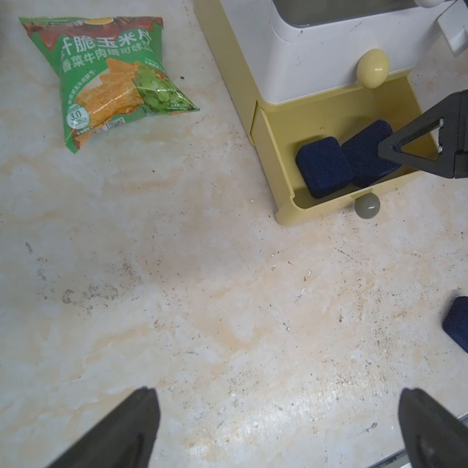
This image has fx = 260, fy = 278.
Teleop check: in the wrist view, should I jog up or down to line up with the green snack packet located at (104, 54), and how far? 13cm up
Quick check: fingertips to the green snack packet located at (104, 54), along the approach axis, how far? Around 23cm
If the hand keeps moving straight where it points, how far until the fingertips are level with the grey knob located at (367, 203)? Around 22cm
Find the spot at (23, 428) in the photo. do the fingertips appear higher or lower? Higher
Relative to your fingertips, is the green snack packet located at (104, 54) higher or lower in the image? Higher
